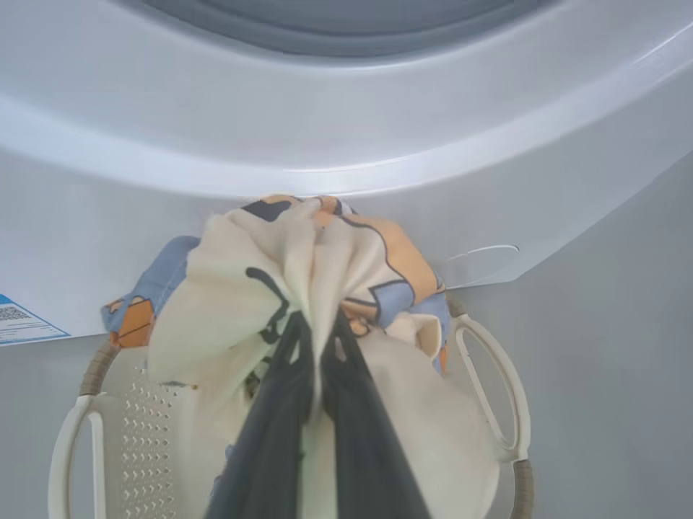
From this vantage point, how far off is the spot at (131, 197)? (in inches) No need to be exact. approximately 7 inches
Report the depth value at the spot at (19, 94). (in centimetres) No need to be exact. approximately 13 centimetres
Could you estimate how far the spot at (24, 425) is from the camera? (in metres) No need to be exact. approximately 0.30 metres
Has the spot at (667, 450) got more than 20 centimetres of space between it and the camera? yep
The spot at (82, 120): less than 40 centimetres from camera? yep
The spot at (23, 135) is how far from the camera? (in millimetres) approximately 138 millimetres
